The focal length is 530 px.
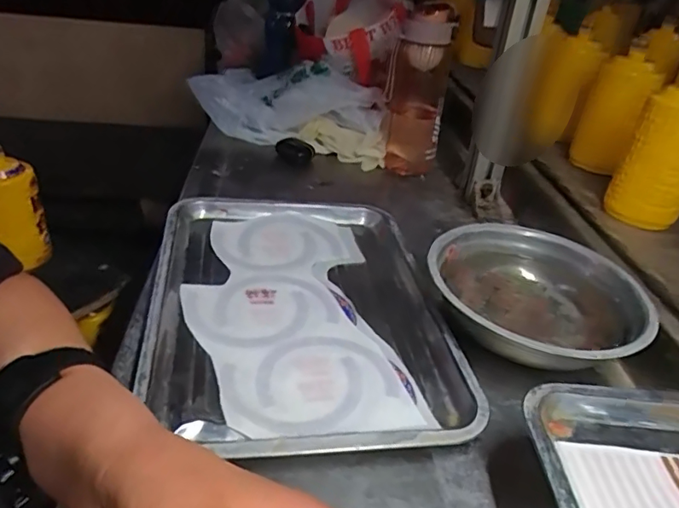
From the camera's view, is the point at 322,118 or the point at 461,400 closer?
the point at 461,400

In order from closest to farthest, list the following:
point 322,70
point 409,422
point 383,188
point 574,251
point 409,422 → point 574,251 → point 383,188 → point 322,70

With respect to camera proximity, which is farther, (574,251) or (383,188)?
(383,188)

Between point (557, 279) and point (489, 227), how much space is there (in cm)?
9.1

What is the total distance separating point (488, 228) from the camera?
59.1cm

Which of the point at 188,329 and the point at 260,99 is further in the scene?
the point at 260,99

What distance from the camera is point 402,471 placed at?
36.9 cm

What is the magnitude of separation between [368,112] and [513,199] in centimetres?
25.2

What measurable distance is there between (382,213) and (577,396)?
1.051 ft

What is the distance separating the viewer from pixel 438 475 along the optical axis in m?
0.367

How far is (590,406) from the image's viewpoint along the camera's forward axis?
14.55 inches

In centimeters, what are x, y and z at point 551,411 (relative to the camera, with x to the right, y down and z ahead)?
(14.5, 10.8, 36.2)

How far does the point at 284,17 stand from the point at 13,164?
0.487 metres

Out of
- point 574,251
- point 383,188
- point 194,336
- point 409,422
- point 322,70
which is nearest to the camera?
point 409,422

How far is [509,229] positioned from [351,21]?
1.463 ft

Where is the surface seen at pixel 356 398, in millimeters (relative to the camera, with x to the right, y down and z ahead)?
(13, 112, 410)

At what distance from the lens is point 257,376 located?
414 millimetres

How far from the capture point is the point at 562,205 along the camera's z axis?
67.3cm

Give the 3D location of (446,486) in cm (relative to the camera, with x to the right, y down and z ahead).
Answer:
(7.3, 15.8, 36.0)

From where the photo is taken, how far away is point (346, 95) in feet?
2.618

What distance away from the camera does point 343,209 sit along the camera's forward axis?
0.640 meters

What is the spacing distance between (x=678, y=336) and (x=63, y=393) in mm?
484

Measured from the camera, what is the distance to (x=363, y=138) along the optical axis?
0.809m
